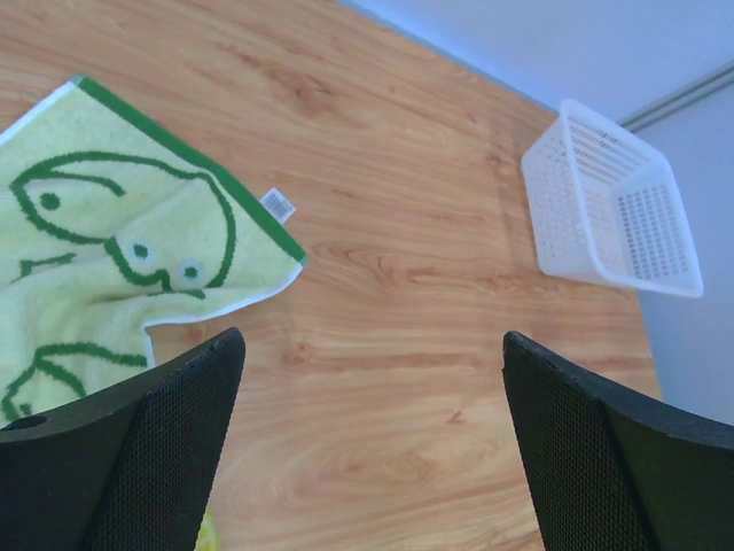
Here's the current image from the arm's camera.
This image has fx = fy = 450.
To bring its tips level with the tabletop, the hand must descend 240 millimetres.
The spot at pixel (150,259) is 19 millimetres above the tabletop.
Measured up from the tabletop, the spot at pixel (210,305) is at 32 millimetres.
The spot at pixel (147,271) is 22 millimetres above the tabletop.
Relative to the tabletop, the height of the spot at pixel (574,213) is 89 millimetres.
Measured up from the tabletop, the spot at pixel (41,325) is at 15 millimetres.
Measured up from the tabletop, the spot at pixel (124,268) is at 29 millimetres.
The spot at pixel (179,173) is 0 millimetres above the tabletop.
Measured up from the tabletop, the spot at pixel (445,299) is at 0 millimetres.
